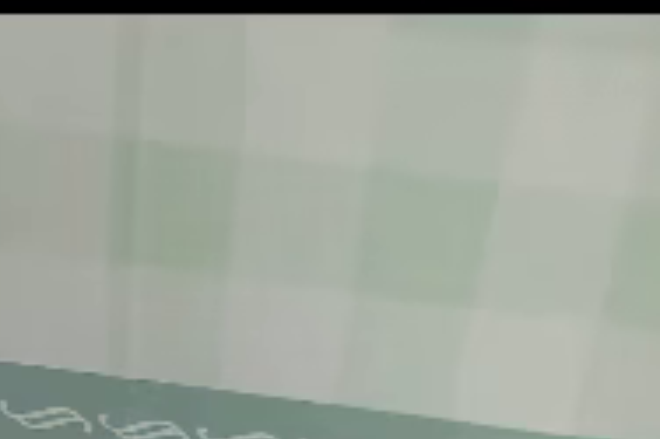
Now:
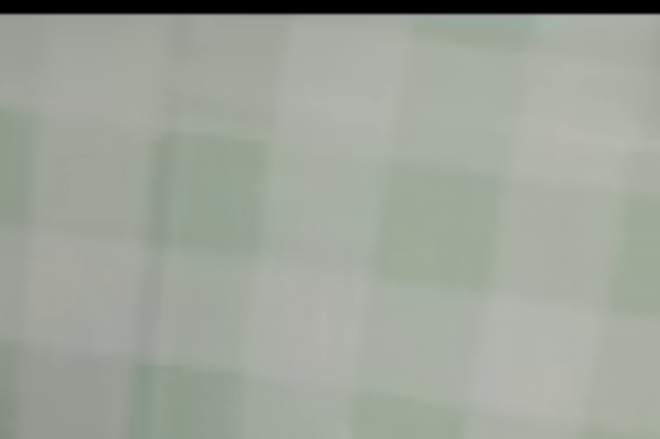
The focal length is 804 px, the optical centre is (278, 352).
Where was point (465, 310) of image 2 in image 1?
[492, 84]
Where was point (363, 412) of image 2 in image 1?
[374, 208]
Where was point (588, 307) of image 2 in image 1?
[638, 74]
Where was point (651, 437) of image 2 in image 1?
out of view
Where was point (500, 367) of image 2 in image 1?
[531, 150]
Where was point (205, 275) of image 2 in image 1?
[190, 50]
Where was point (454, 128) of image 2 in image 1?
out of view
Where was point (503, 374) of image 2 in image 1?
[534, 159]
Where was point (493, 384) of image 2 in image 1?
[522, 171]
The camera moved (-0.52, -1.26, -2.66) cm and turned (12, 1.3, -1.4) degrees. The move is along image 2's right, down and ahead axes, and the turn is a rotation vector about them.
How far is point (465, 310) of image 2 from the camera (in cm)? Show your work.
Same point in image 1: (492, 84)
Lens distortion: small
With the camera's turn undone = (492, 84) rotated by (-12, -1.3, 1.4) degrees = (468, 267)
Shift in y = 267 - 310 = -43 px
Pixels from centre = 267 - 352 = -85 px
Depth = (focal length * move down - pixels from centre * move ahead) / shift = (804 * (-1.26) - (-85) * (-2.66)) / (-43) = (-1013.04 - 226.1) / (-43) = -1239.14 / (-43) = 28.8 cm
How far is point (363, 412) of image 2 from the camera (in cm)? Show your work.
Same point in image 1: (374, 208)
Lens distortion: small
With the camera's turn undone = (374, 208) rotated by (-12, -1.3, 1.4) degrees = (356, 380)
Shift in y = 380 - 412 = -32 px
Pixels from centre = 380 - 352 = 28 px
Depth = (focal length * move down - pixels from centre * move ahead) / shift = (804 * (-1.26) - 28 * (-2.66)) / (-32) = (-1013.04 - (-74.48)) / (-32) = -938.56 / (-32) = 29.3 cm
